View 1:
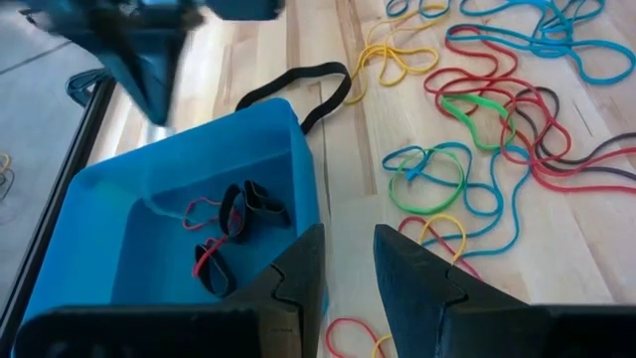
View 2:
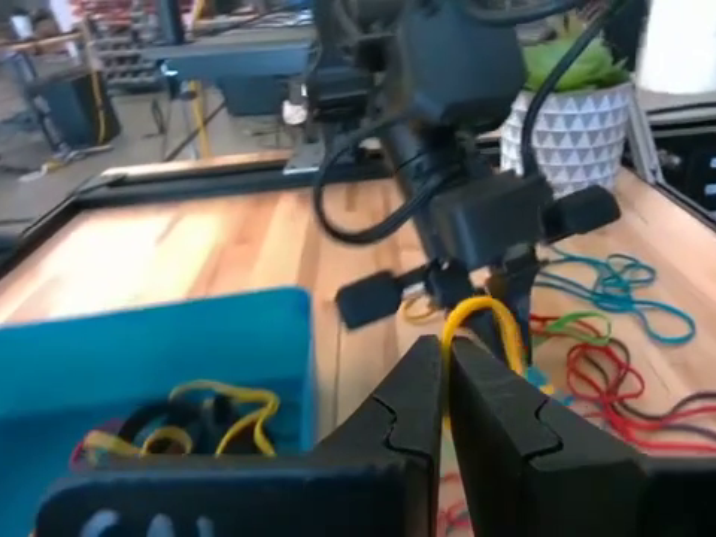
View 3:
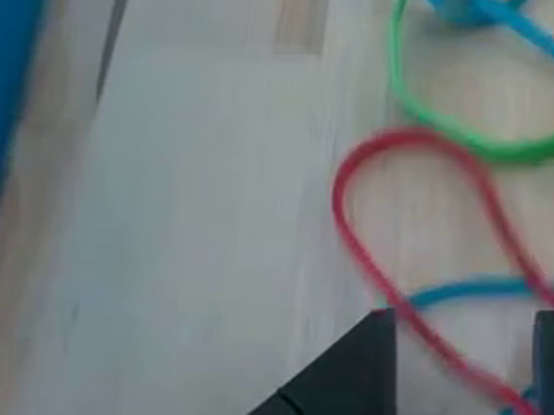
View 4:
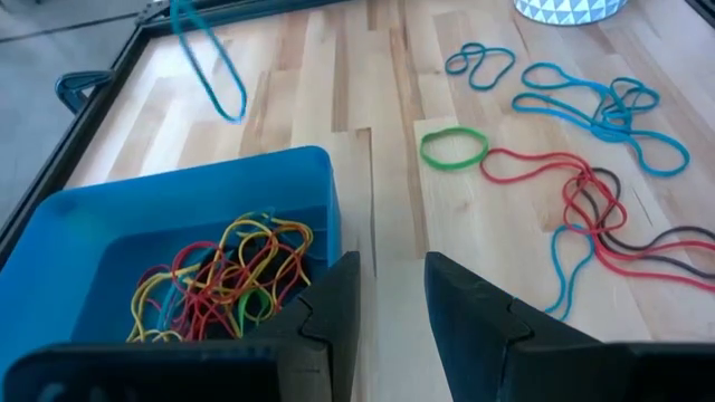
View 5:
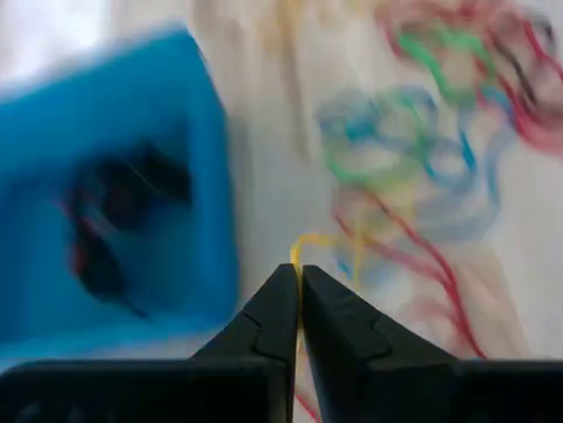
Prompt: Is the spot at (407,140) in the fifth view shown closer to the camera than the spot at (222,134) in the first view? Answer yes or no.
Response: Yes.

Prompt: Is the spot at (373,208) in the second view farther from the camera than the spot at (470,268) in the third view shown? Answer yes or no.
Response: Yes.

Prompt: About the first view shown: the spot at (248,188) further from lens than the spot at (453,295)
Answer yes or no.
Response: Yes.

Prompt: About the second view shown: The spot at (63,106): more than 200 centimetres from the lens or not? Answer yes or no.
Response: Yes.

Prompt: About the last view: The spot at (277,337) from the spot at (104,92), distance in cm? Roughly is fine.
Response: 26 centimetres.

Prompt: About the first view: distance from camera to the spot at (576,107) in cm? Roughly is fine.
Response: 25 centimetres.

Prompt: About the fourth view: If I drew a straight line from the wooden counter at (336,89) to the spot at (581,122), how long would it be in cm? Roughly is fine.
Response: 26 centimetres.

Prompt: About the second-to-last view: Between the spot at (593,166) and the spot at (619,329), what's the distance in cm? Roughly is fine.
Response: 14 centimetres.

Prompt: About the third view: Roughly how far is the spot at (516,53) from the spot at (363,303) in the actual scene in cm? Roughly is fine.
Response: 6 centimetres.

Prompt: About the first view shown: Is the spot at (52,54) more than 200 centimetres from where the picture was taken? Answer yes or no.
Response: Yes.

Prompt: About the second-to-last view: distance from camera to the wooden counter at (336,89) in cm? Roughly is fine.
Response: 43 centimetres.

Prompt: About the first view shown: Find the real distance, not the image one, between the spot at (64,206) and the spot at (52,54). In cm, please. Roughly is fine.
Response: 383 centimetres.

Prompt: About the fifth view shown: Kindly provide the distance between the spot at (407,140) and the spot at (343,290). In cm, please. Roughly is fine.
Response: 17 centimetres.

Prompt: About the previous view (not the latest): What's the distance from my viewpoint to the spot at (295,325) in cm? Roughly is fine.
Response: 6 centimetres.

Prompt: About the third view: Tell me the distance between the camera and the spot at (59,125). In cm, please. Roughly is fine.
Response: 14 centimetres.

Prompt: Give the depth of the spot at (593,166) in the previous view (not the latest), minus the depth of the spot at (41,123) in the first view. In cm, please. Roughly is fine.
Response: -220 centimetres.

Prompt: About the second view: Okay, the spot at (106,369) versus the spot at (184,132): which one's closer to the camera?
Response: The spot at (106,369).

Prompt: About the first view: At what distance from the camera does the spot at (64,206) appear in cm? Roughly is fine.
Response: 32 centimetres.

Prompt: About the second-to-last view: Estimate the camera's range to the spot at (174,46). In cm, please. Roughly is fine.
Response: 56 centimetres.

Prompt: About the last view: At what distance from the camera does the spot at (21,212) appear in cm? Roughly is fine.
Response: 31 centimetres.

